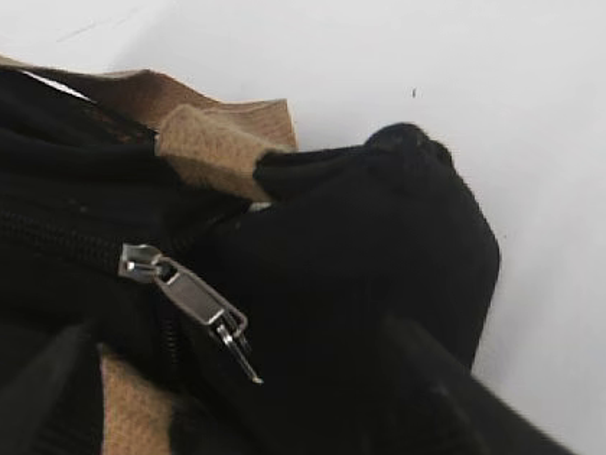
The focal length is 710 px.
Going straight from the surface at column 525, row 83 to the surface at column 65, row 338 covers 10.8 in.
By my estimate, the surface at column 525, row 83 is 13.0 in from the camera.
The surface at column 65, row 338 lies at roughly 4.2 in from the camera.
